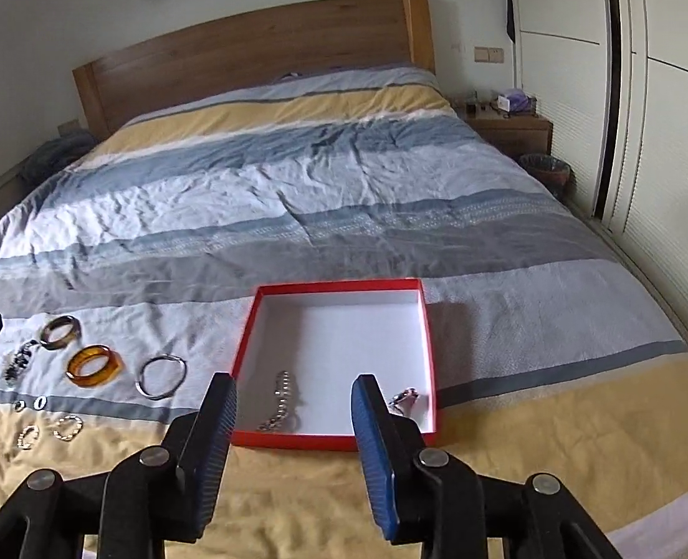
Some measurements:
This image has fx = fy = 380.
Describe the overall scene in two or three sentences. A bed with a wooden headboard is covered in bedding with wide grey, white, blue-grey and yellow stripes. Bracelets and other small jewelry lie on the bed, some of them inside a shallow open box, and two black gripper jaws reach in from the bottom of the view. A small wooden cabinet and pale panelled doors are on the right side of the room.
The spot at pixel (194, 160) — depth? 110.3 centimeters
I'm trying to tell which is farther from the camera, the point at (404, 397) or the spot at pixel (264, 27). the spot at pixel (264, 27)
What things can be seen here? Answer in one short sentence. There is a striped bed, an open box, several bracelets, a bedside cabinet, a waste bin, wall switches, pale doors and two gripper fingers.
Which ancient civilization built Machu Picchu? The Inca
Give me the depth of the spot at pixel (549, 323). 43.5 centimeters
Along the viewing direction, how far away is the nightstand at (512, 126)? 154.3 centimeters
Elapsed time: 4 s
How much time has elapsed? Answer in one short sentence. The elapsed time is 4 s.
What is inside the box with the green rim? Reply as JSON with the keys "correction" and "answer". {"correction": "The rim of the box is red, not green.", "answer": "A beaded bracelet and another small piece of jewelry with some pink or red on it."}
